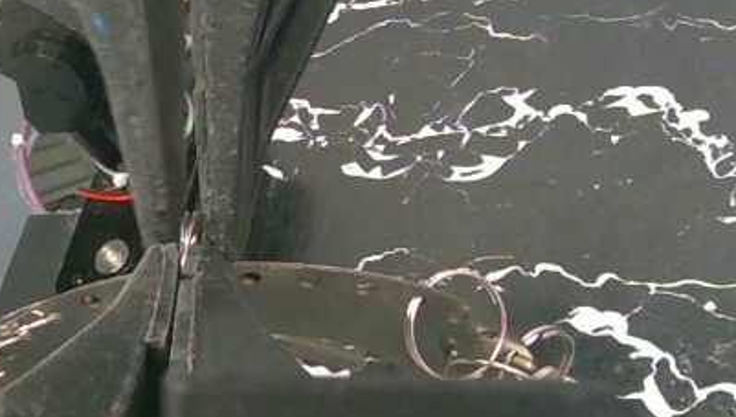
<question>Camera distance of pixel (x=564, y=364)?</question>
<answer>~31.9 cm</answer>
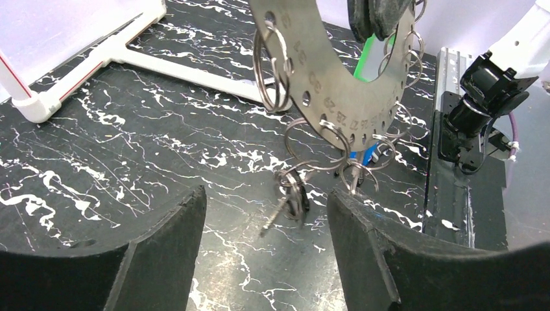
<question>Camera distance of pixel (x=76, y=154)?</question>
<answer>~42.3 cm</answer>
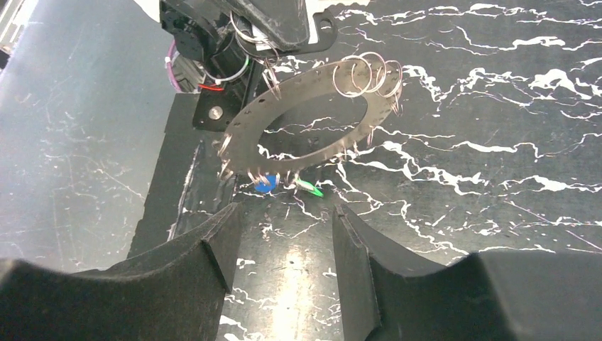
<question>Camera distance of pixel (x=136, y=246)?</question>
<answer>~38.7 cm</answer>
